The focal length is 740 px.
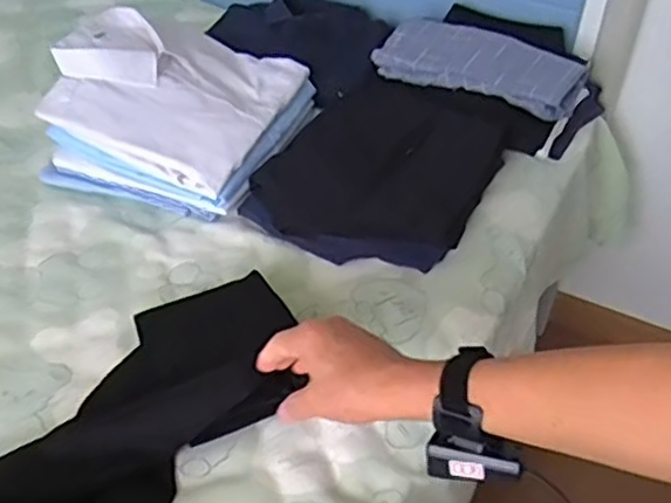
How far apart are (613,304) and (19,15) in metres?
1.279

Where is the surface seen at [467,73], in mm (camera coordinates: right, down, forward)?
(183, -247, 1018)

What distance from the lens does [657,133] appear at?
1.280 meters

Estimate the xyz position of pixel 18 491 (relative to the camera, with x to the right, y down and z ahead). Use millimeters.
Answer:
(-244, 185, 581)

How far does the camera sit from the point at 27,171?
1.005 metres

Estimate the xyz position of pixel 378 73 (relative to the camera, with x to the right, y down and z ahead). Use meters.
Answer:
(0.063, -0.261, 1.080)

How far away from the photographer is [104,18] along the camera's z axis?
1053 mm

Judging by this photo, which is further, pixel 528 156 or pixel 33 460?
pixel 528 156

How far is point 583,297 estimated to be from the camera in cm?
154.5

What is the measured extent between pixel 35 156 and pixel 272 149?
0.327 metres

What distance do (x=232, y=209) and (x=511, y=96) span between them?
407 mm

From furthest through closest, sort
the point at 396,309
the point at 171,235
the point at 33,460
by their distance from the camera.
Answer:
the point at 171,235, the point at 396,309, the point at 33,460

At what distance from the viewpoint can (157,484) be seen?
63.1 cm

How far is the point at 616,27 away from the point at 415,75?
33.1 cm

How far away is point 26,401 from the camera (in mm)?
718

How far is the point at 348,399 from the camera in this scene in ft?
1.792

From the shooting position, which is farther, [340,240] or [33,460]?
[340,240]

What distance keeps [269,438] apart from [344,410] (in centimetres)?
16.0

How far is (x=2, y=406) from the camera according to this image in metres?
0.715

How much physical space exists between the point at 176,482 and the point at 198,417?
0.058 metres

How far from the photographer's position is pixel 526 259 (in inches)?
35.00

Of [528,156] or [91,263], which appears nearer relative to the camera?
[91,263]

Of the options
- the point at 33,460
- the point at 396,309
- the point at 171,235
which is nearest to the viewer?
the point at 33,460
